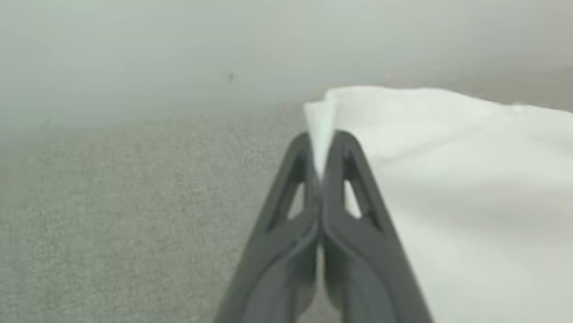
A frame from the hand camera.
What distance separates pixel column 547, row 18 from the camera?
Pixel column 547, row 18 sits about 65.5 cm away.
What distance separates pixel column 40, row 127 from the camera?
Pixel column 40, row 127 sits about 50.7 cm away.
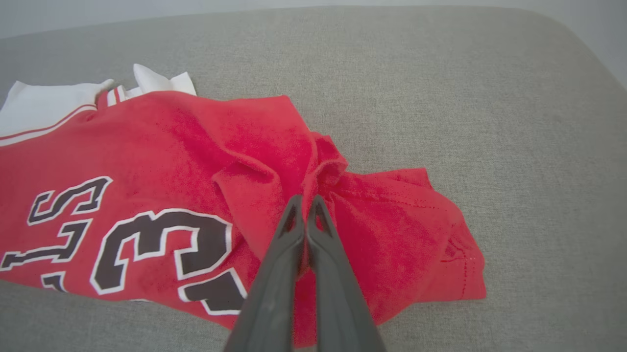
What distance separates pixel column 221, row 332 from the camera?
Pixel column 221, row 332 sits about 14.2 cm away.
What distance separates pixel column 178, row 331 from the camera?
Pixel column 178, row 331 sits about 14.2 cm away.
